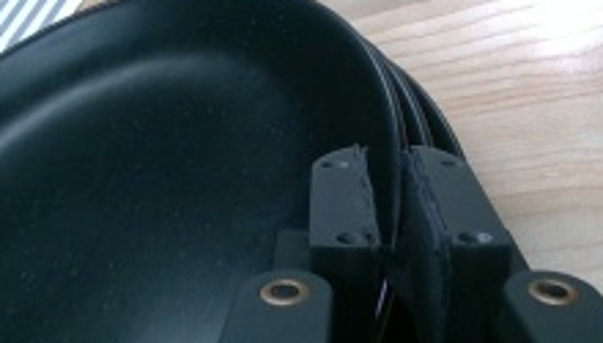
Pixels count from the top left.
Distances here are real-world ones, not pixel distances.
[INFO] line length the point at 368,1 to the point at 176,187: 11.3 cm
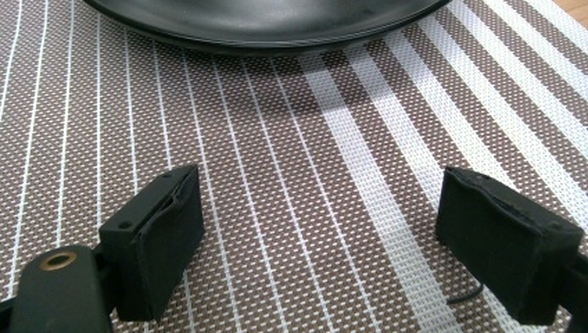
[INFO] line length the point at 340,83 to the point at 459,182: 7.2 cm
